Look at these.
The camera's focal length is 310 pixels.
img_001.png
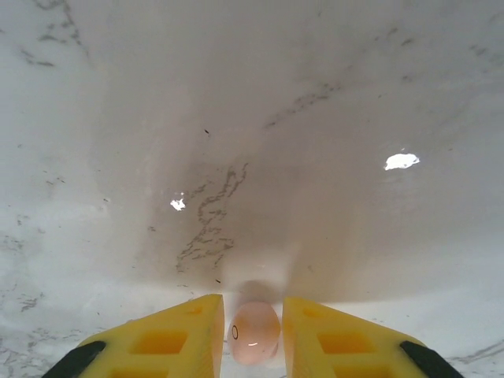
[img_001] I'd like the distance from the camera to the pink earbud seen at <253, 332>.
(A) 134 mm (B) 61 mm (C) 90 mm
C
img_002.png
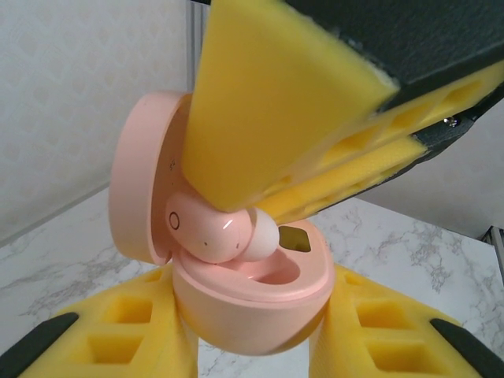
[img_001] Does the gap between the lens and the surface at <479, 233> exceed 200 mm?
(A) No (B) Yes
A
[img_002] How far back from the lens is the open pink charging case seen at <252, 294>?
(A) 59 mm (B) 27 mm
A
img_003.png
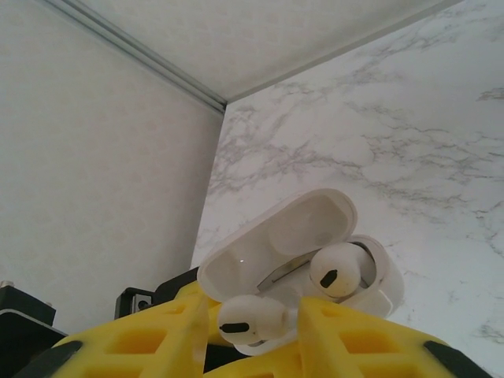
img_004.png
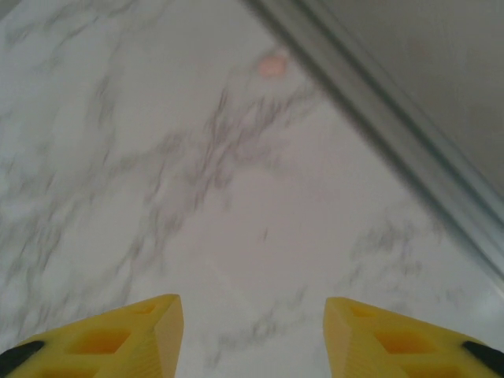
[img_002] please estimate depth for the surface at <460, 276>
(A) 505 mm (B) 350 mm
A
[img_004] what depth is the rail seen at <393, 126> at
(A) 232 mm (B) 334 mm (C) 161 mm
A
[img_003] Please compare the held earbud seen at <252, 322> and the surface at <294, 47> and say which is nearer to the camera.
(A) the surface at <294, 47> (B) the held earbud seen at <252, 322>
B
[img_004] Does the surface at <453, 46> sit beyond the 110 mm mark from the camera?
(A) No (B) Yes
B
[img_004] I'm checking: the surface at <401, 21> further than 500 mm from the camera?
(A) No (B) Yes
A
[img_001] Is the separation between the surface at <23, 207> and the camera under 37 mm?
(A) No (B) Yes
A
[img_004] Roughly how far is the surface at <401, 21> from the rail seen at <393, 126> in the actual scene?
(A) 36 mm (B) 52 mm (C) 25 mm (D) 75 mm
D
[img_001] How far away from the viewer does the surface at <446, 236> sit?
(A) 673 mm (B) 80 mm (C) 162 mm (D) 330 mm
B
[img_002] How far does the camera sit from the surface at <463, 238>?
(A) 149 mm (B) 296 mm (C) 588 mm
C
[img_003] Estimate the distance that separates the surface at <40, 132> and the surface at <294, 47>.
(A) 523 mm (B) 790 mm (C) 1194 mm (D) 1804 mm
A
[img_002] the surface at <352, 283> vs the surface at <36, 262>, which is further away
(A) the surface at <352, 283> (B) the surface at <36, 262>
B
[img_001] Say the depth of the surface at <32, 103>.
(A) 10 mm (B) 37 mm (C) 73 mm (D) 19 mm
C
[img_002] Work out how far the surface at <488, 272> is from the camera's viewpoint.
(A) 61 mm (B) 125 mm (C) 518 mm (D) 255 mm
C
